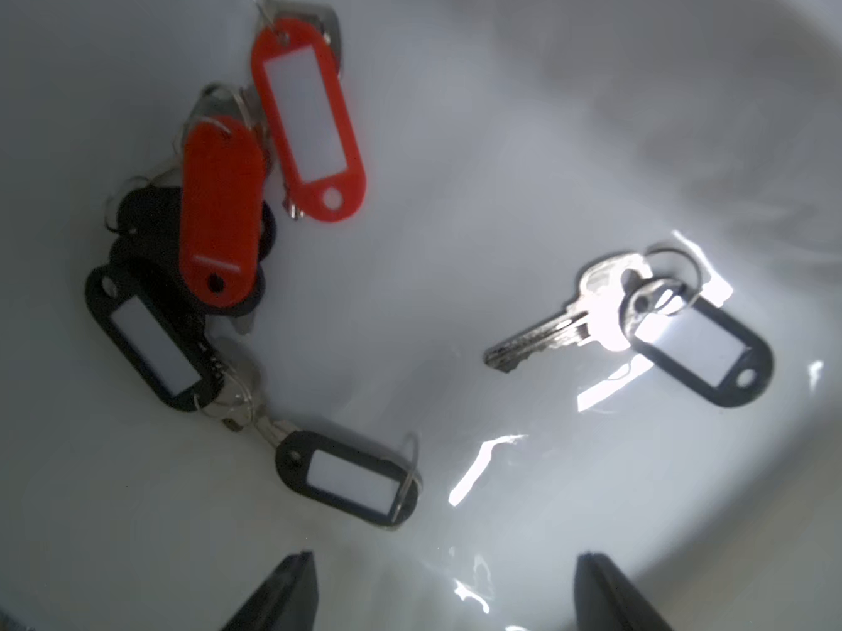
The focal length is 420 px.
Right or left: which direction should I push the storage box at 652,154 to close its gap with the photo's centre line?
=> Left.
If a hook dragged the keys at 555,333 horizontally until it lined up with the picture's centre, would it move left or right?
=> Left.
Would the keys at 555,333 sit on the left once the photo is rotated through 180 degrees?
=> Yes.
